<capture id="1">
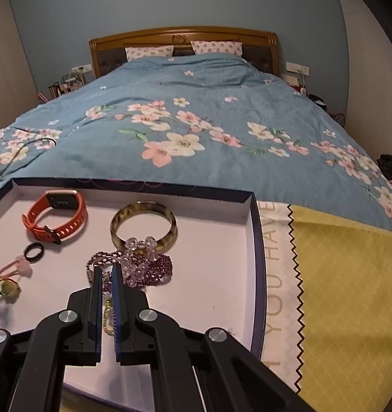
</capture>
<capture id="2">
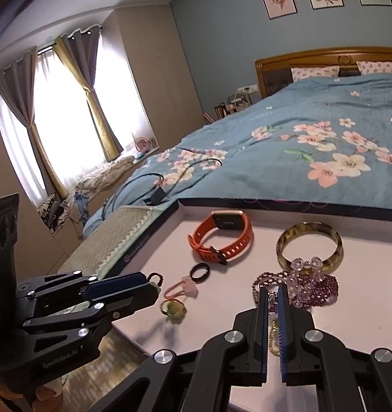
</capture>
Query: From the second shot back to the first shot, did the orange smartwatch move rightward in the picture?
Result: No.
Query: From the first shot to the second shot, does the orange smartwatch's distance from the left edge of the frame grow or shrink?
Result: Grow.
